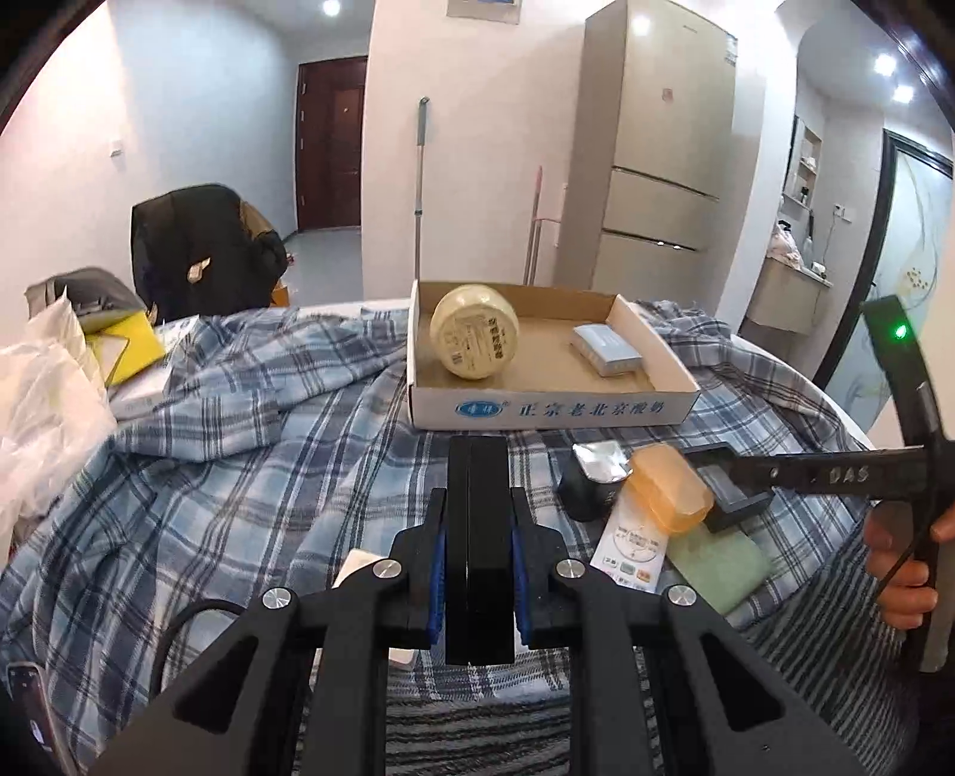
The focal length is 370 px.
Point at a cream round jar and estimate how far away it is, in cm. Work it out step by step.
Position in the image: (475, 332)
Endpoints: (442, 364), (506, 299)
Size in pixels = sqrt((506 - 442)**2 + (364 - 299)**2) = 91 px
Physical size ~ 7.2 cm
Depth = focal length * physical size / size in pixels = 370 * 7.2 / 91 = 29.3 cm
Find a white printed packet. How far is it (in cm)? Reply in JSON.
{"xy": [633, 547], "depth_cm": 17.9}
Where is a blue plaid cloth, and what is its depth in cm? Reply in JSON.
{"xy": [239, 454], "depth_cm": 22.4}
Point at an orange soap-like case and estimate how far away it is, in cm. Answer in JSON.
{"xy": [672, 487], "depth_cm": 18.9}
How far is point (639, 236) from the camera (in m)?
1.193
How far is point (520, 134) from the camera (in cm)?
129.7
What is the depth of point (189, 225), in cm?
89.6
